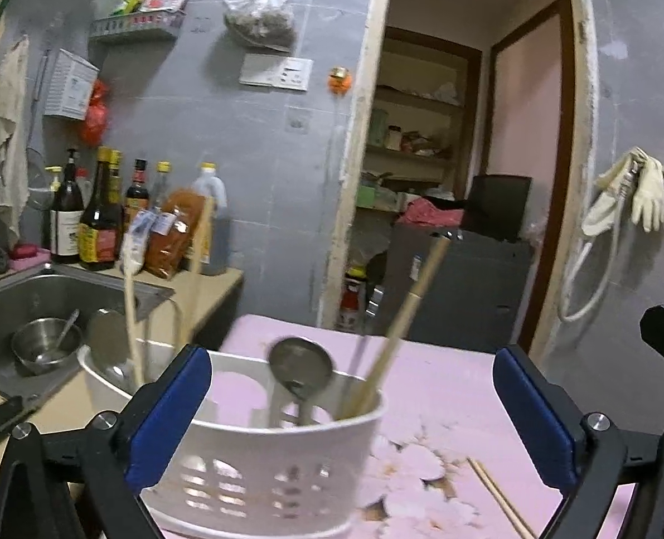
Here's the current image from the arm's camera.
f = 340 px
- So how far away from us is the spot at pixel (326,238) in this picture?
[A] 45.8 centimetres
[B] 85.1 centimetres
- B
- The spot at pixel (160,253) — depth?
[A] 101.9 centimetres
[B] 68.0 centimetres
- B
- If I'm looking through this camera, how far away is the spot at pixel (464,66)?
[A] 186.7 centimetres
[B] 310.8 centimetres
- A
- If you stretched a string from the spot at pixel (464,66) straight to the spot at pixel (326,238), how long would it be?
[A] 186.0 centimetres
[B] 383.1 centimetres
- A
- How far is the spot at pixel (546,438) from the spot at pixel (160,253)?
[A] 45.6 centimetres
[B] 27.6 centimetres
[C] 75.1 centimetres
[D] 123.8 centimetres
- C
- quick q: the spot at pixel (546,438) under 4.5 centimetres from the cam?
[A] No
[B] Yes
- A
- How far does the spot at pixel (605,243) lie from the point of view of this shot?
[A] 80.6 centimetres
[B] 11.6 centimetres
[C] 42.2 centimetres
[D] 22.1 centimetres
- A
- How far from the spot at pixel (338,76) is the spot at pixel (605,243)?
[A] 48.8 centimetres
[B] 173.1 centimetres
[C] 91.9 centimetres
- C
